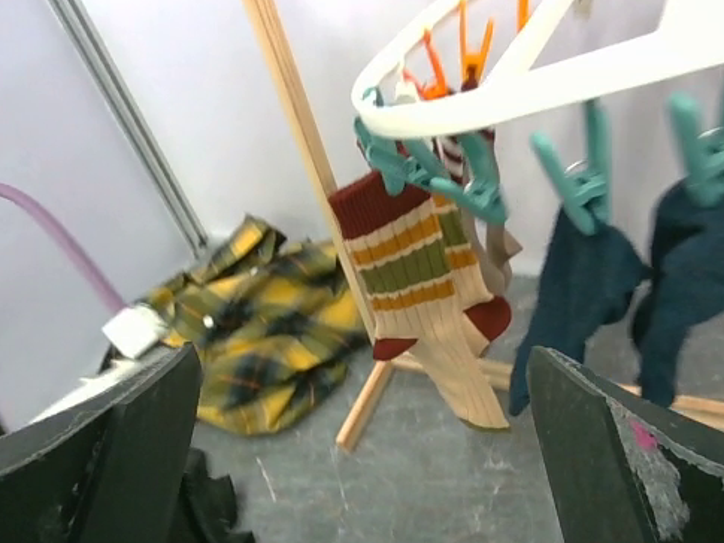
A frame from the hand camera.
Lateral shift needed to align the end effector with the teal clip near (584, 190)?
Approximately 0.093 metres right.
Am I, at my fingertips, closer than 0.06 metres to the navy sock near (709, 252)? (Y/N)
N
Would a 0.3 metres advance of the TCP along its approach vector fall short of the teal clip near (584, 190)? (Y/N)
N
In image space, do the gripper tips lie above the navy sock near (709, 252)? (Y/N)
N.
